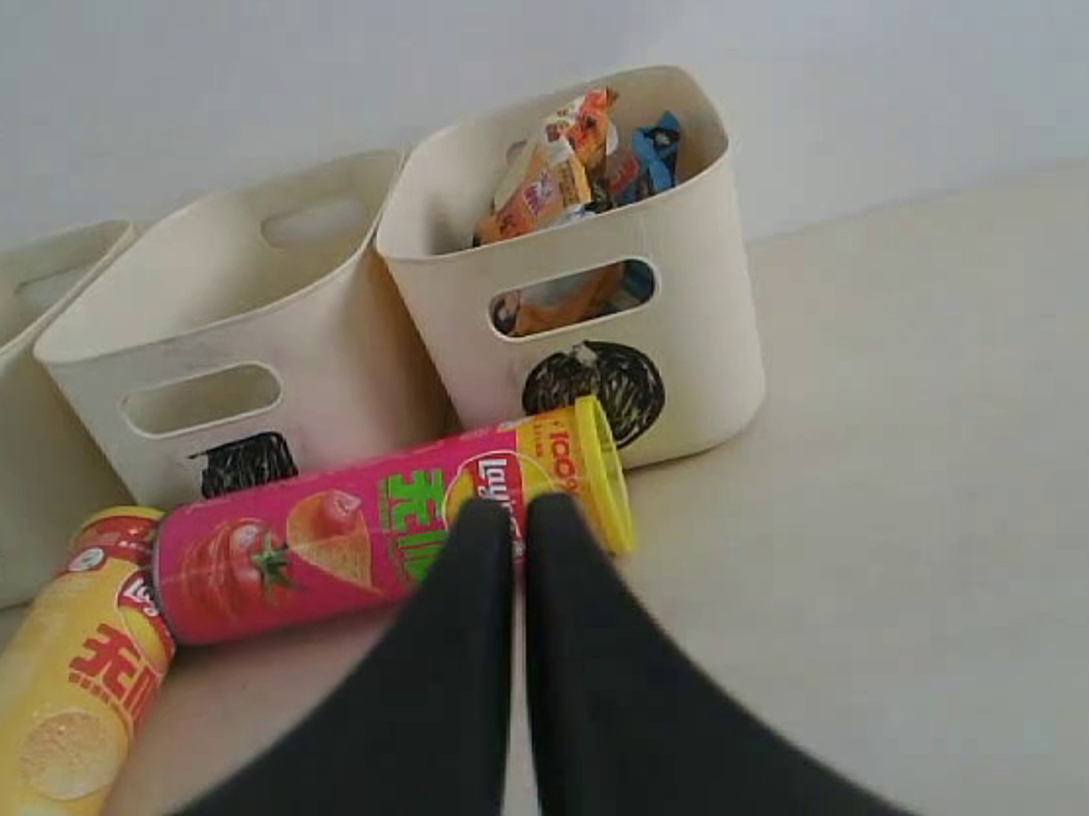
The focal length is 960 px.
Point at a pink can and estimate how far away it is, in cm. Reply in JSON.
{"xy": [301, 550], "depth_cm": 42.3}
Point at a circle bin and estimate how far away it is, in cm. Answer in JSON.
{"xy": [0, 473], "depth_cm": 50.4}
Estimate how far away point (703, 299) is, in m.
0.447
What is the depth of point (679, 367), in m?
0.457
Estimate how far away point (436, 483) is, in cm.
42.0
